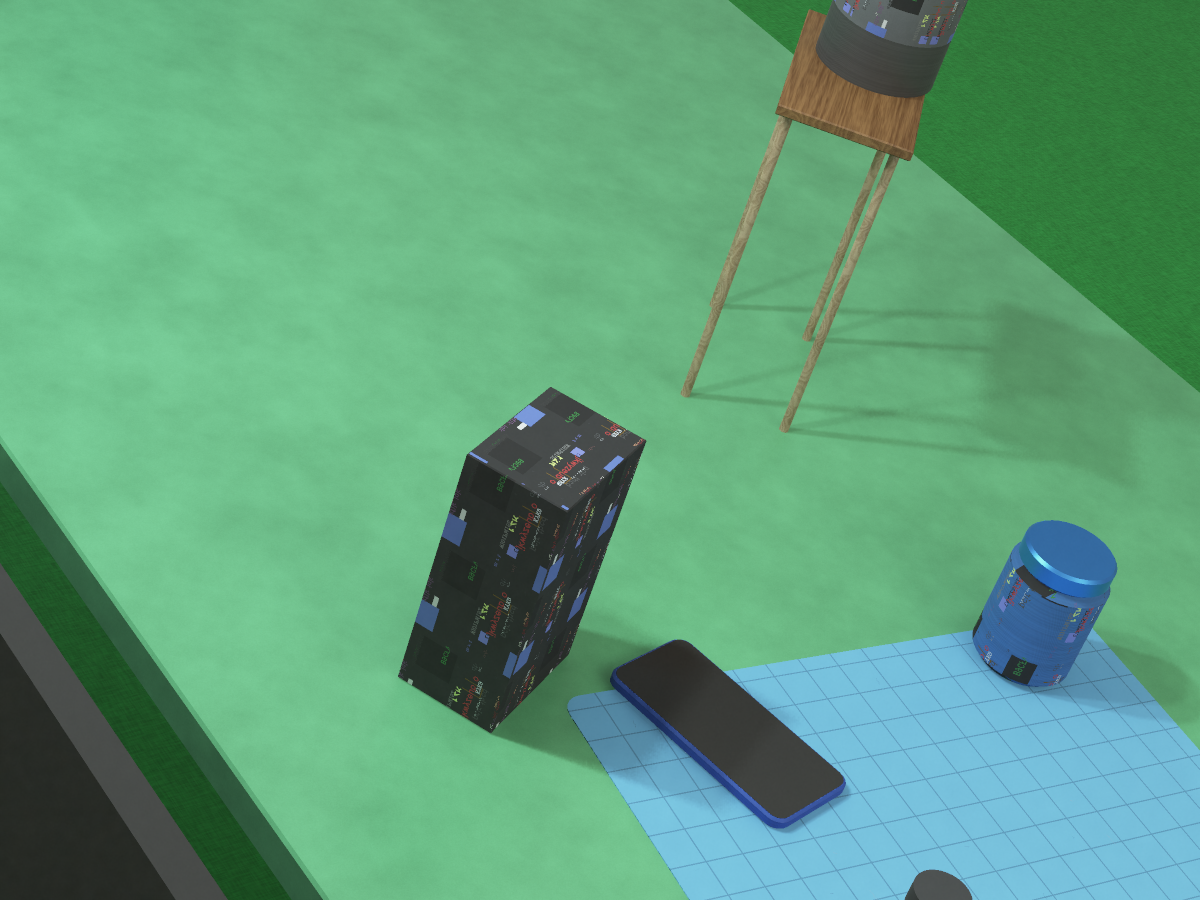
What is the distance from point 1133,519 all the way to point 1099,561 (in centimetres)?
24.9

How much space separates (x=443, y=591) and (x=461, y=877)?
0.168 m

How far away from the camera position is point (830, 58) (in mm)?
1641

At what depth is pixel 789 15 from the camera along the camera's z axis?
385.2cm

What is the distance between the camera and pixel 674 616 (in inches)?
59.99

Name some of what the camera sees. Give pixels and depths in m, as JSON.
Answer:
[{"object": "phone", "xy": [728, 733], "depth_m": 1.433}, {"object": "box", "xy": [519, 556], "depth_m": 1.319}]

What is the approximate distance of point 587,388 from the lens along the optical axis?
1705mm

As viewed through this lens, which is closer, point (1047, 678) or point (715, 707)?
point (715, 707)

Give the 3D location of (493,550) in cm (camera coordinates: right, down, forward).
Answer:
(-6.0, 5.7, 132.6)

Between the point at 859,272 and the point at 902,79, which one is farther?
the point at 859,272

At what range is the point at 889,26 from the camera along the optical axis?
1605 millimetres

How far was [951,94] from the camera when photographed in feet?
12.414

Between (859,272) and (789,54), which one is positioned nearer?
(859,272)

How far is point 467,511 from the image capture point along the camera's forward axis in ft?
4.342

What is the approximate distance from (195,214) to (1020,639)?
26.75 inches

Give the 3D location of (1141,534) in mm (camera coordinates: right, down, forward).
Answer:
(405, 63, 1757)

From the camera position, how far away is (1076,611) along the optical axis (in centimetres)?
152.3

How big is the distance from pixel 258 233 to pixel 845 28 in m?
0.460
